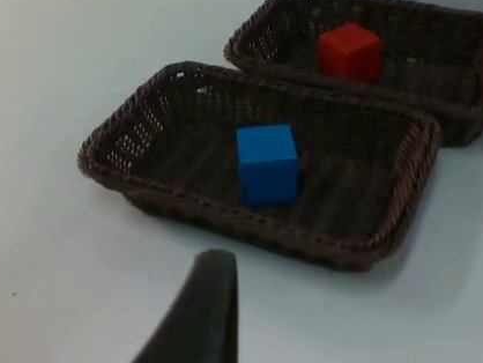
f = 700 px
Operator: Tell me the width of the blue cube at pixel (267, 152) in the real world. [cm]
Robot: 4.9 cm
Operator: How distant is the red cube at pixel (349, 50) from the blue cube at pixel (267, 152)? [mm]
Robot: 176 mm
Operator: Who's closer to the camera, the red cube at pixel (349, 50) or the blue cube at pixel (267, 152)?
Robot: The blue cube
